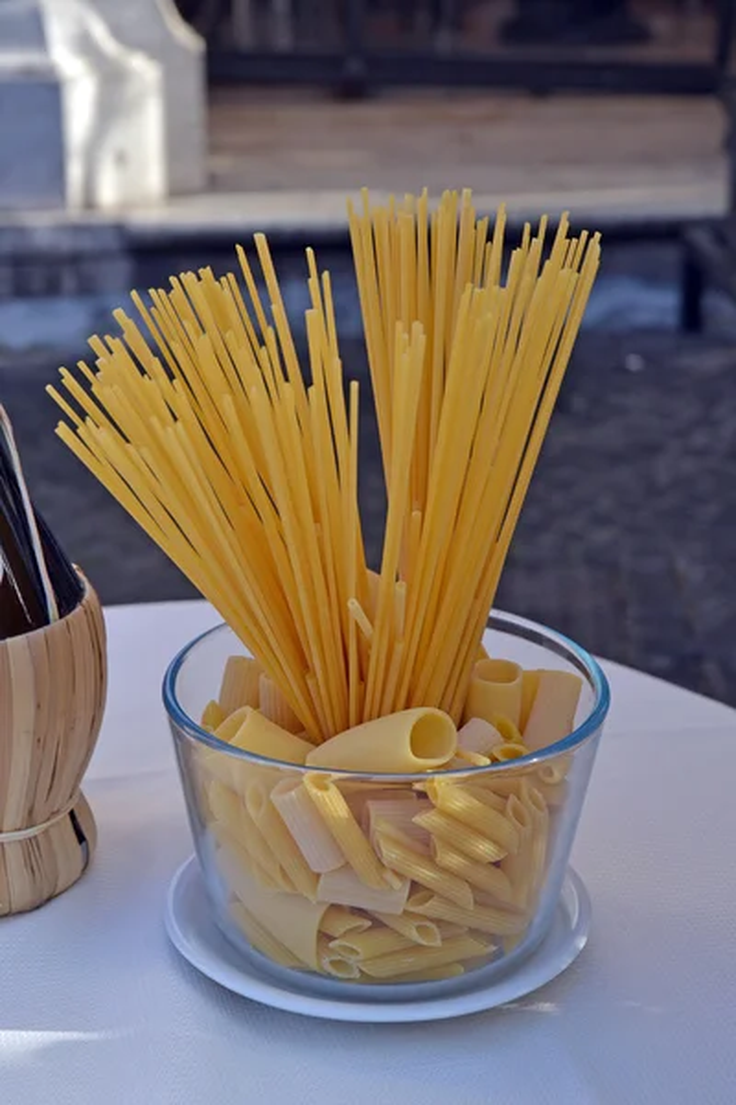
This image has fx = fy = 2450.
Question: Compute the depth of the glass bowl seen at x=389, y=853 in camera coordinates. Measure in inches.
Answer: 32.0

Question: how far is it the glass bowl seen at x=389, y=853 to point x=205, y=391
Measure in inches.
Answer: 6.5

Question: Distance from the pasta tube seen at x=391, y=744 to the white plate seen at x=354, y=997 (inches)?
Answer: 3.7

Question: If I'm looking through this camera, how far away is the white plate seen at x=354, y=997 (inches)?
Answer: 33.5

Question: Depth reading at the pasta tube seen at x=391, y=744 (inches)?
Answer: 32.7

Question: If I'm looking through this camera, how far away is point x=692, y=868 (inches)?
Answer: 37.5

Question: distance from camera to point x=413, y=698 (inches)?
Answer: 33.9

